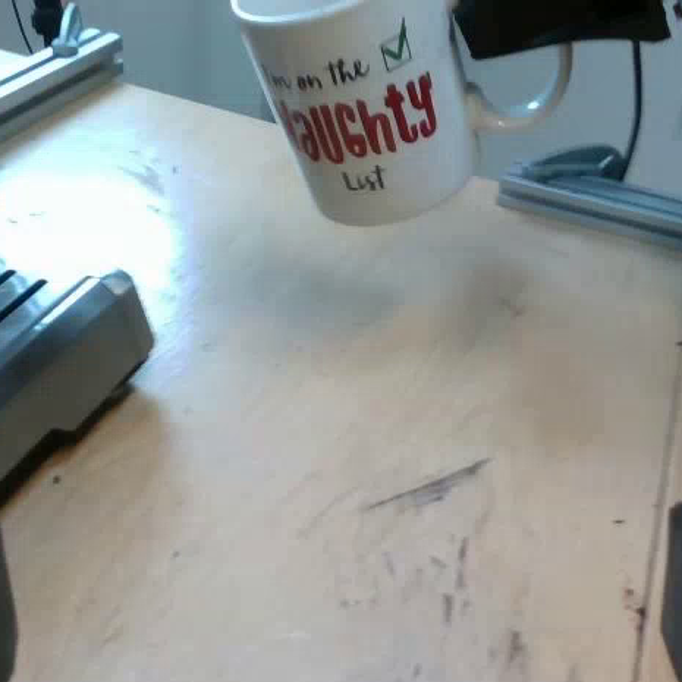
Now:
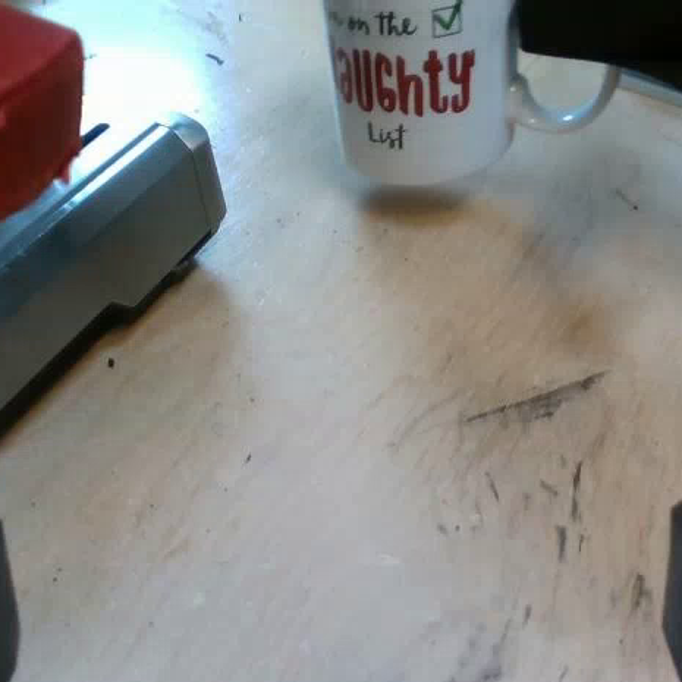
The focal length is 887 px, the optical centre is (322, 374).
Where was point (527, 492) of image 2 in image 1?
[419, 567]
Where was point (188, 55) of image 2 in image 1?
[129, 205]
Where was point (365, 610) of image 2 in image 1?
[274, 679]
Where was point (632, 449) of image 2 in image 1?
[512, 523]
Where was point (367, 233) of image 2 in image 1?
[283, 352]
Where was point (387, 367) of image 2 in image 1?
[300, 466]
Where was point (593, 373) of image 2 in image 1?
[479, 460]
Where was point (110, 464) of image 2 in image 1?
[54, 568]
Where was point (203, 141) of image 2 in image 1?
[129, 287]
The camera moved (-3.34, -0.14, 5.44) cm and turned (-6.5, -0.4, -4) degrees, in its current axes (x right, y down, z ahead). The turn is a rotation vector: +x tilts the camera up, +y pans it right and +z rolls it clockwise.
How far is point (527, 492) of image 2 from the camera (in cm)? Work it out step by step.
In image 1: (419, 567)
Lens distortion: small
Without the rotation = (419, 567) rotated by (6.5, 0.4, 4) degrees = (413, 470)
Shift in x = 413 - 527 = -114 px
Pixels from centre = 413 - 322 = 91 px
Depth = (focal length * move right - pixels from centre * move ahead) / shift = (887 * (-3.34) - 91 * 5.44) / (-114) = (-2962.58 - 495.04) / (-114) = -3457.62 / (-114) = 30.3 cm
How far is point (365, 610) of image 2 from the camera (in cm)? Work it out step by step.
In image 1: (274, 679)
Lens distortion: small
Without the rotation = (274, 679) rotated by (6.5, 0.4, 4) degrees = (265, 567)
Shift in x = 265 - 365 = -100 px
Pixels from centre = 265 - 322 = -57 px
Depth = (focal length * move right - pixels from centre * move ahead) / shift = (887 * (-3.34) - (-57) * 5.44) / (-100) = (-2962.58 - (-310.08)) / (-100) = -2652.5 / (-100) = 26.5 cm
